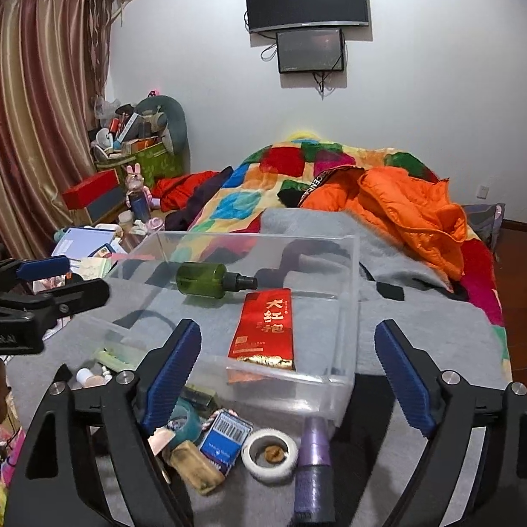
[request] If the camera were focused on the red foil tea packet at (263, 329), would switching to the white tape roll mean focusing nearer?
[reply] yes
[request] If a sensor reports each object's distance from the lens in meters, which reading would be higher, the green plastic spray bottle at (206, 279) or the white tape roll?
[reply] the green plastic spray bottle
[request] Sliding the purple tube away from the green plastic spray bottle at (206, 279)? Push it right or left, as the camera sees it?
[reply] right
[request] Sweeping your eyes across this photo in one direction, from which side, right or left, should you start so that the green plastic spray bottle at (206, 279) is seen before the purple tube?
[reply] left
